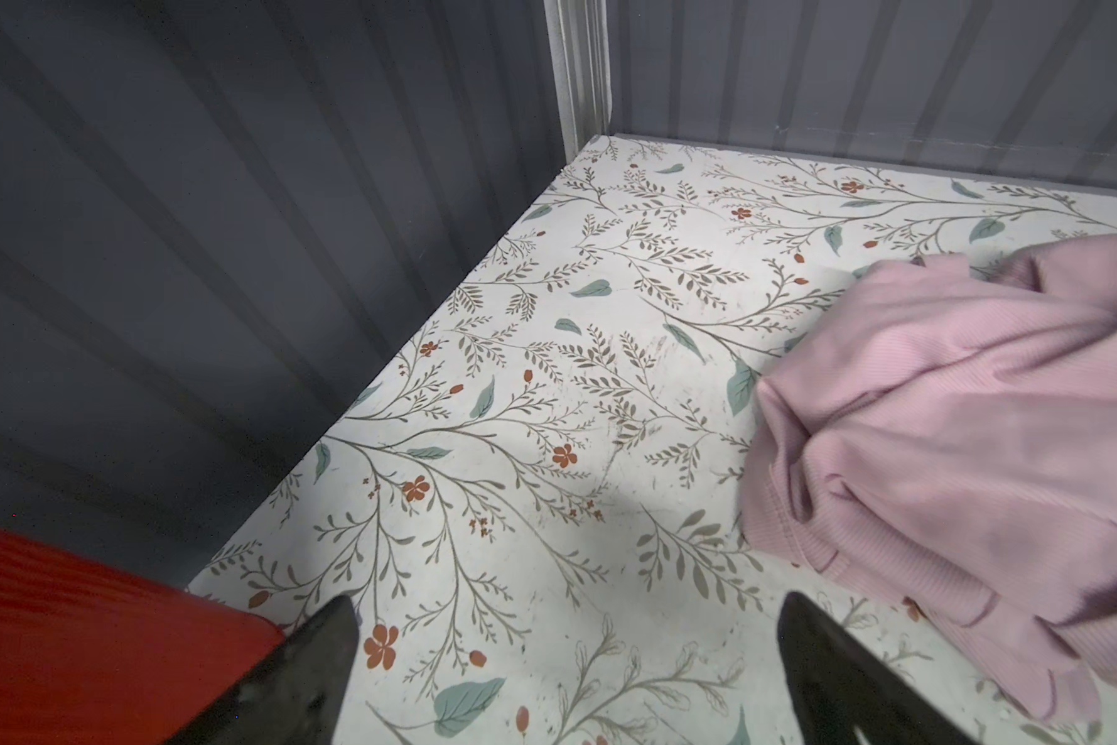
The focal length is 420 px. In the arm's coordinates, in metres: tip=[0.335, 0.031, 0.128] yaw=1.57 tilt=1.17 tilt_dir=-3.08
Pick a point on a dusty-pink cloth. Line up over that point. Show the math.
Dusty-pink cloth: at (957, 462)
Where the gripper would land: (602, 686)
Error right in the image ≈ 0.143 m
Error up in the image ≈ 0.056 m
Image right, in the arm's axes = (cos(yaw), sin(yaw)) = (cos(1.57), sin(1.57)) = (0.001, 1.000)
Image up, in the arm's axes = (-sin(yaw), cos(yaw)) = (-1.000, 0.001)
Move = error right · image right + error up · image up = 0.143 · (0.001, 1.000) + 0.056 · (-1.000, 0.001) = (-0.056, 0.143) m
New position = tip + move = (0.335, 0.031) + (-0.056, 0.143) = (0.279, 0.174) m
Length of the move = √((-0.056)² + 0.143²) = 0.154 m
Already lined up (within 0.02 m)? 0.154 ≥ 0.02, so no
